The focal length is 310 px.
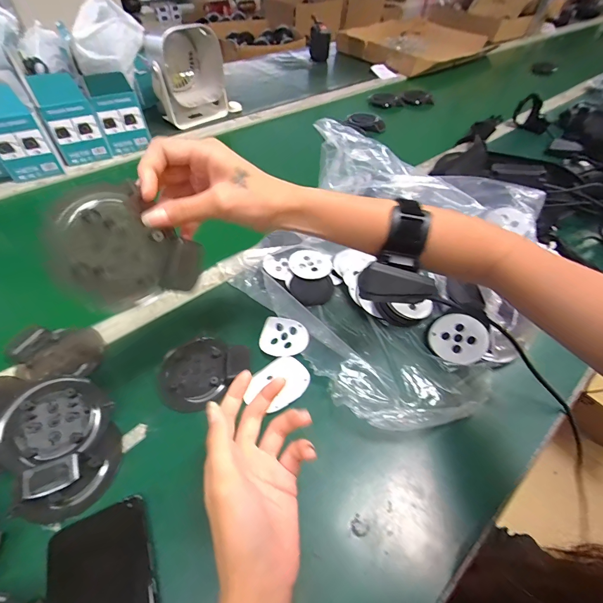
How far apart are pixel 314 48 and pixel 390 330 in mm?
1224

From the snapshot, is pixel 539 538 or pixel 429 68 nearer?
pixel 539 538

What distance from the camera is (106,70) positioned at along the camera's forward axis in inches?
22.29

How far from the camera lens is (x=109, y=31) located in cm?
55.3

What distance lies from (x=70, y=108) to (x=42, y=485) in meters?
0.638

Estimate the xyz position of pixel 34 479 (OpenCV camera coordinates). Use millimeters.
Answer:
(-226, 151, 265)

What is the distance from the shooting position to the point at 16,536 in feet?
0.860

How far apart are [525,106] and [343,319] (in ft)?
2.902

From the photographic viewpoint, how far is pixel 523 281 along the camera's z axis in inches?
10.45

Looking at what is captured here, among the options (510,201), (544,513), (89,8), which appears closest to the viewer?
(510,201)

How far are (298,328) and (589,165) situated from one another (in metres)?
0.650

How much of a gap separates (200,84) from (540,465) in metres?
1.469

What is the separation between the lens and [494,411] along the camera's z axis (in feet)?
1.181

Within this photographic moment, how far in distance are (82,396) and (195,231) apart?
8.15 inches

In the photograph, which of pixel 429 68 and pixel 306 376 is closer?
pixel 306 376

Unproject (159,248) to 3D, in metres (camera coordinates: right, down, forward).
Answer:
(-0.114, -0.043, 0.251)

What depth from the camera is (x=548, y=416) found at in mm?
343

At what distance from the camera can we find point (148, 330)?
1.303 ft

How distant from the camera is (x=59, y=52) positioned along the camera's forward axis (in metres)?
0.580

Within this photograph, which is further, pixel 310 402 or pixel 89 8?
pixel 89 8

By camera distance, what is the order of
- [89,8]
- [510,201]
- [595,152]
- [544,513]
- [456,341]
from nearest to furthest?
[456,341] → [510,201] → [89,8] → [595,152] → [544,513]

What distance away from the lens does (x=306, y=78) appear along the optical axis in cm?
117.1

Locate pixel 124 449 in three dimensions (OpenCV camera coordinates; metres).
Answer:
(-0.174, 0.145, 0.308)
